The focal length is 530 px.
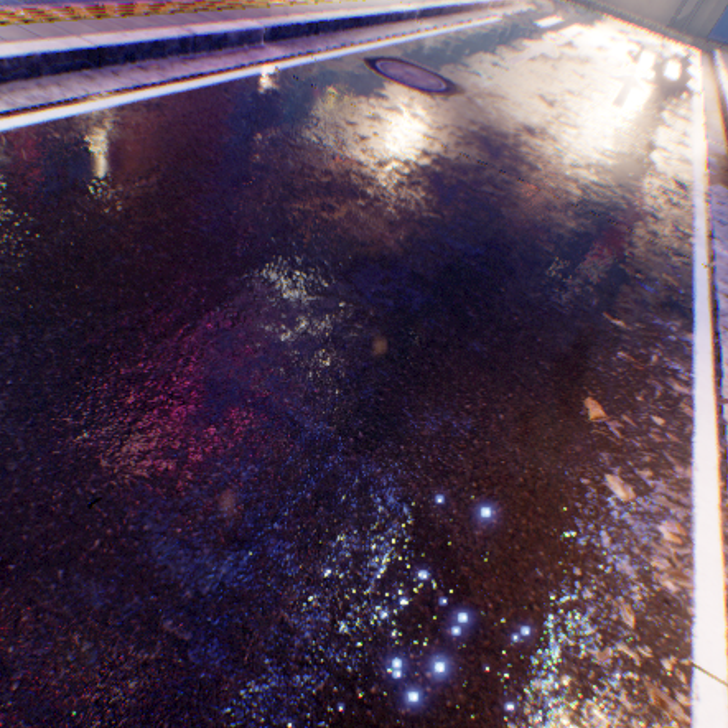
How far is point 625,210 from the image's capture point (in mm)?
6322

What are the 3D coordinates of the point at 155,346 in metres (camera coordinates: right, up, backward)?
(-1.06, 0.08, -2.60)

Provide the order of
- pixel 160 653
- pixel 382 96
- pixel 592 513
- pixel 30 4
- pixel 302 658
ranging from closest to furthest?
pixel 160 653
pixel 302 658
pixel 592 513
pixel 30 4
pixel 382 96

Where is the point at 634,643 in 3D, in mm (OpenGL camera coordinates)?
(1107, -1161, -2187)

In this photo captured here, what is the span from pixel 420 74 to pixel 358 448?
7.44 meters

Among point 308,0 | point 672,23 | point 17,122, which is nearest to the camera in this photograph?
point 17,122

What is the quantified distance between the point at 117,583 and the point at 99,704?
14.9 inches

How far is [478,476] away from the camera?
262 cm

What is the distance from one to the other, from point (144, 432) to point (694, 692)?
2.48 m

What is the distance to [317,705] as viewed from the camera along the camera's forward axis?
1.62 metres

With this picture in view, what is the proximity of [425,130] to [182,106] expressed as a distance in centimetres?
279

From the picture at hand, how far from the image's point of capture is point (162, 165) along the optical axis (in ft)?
13.2

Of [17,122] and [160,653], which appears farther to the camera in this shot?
[17,122]

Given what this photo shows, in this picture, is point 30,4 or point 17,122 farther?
point 30,4

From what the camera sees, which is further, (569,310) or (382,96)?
(382,96)

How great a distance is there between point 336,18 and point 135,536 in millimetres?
8824

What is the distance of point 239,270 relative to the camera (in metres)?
3.30

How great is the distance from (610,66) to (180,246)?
1426 cm

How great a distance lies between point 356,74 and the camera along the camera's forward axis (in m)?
7.35

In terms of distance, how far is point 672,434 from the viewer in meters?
3.39

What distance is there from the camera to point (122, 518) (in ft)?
6.17

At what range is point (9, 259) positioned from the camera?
2747mm

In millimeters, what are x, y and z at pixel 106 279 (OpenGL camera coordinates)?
(-1443, 462, -2866)
